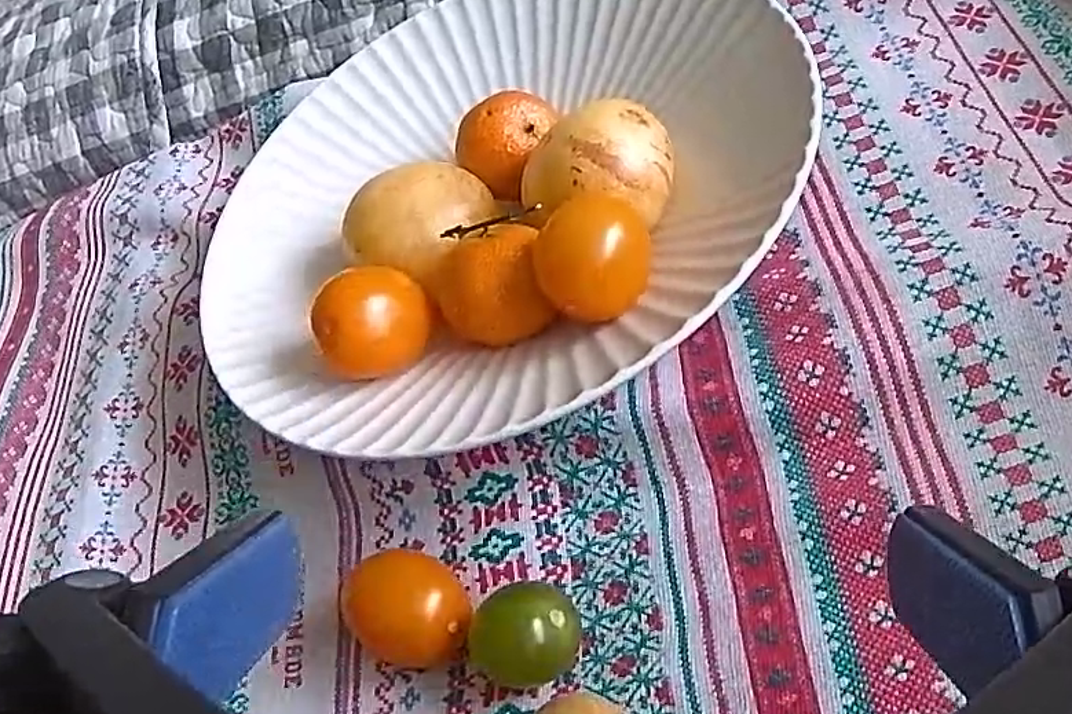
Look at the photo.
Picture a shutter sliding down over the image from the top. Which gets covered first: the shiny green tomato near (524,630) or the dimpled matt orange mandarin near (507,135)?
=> the dimpled matt orange mandarin
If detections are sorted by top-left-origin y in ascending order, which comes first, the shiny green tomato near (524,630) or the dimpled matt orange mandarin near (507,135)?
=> the dimpled matt orange mandarin
